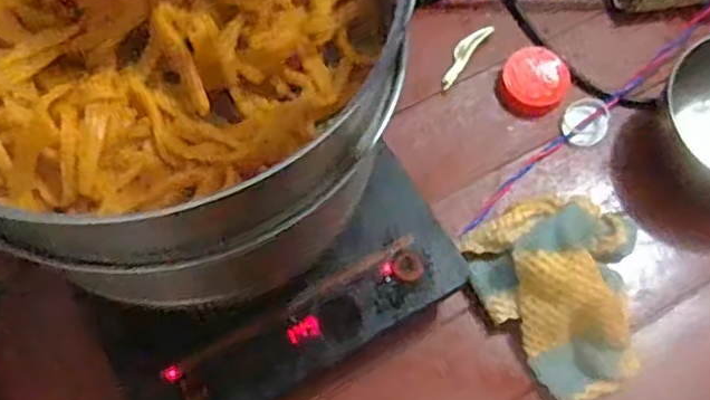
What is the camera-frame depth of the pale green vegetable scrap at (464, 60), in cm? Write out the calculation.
Opposite edges: (489, 25), (441, 89)
Physical size across the line of sight ≈ 7.8 cm
Apparent size = sqrt((489 - 441)^2 + (89 - 25)^2) = 80 px
Focal length ≈ 700 px
Distance = focal length * physical size / apparent size = 700 * 7.8 / 80 = 68.2 cm
